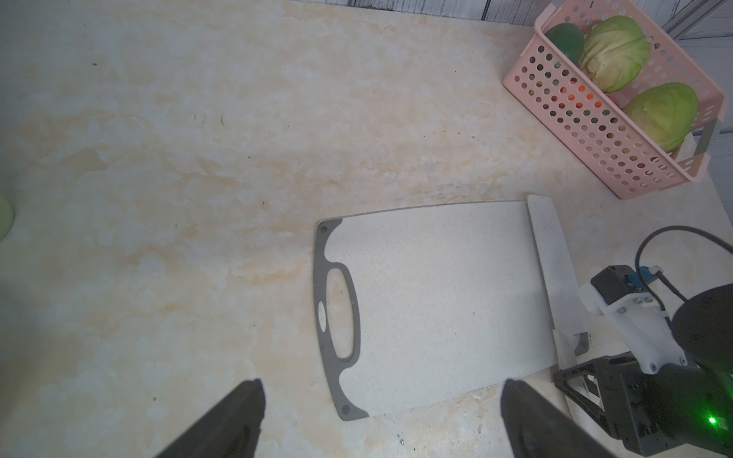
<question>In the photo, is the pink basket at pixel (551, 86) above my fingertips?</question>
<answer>Yes.</answer>
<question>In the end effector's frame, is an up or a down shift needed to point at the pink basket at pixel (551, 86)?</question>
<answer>Up.</answer>
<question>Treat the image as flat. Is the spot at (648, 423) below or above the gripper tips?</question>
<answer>Below.</answer>
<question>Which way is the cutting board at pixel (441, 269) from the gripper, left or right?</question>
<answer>Right.</answer>
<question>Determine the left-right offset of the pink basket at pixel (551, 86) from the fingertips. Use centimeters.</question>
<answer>Right by 25.2 cm.</answer>
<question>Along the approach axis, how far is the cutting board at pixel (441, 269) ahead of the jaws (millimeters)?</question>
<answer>~194 mm.</answer>
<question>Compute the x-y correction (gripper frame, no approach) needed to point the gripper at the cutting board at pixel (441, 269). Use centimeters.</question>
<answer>Right by 8.4 cm / down by 8.4 cm.</answer>
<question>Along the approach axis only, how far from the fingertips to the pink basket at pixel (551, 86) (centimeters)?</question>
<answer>~34.7 cm.</answer>
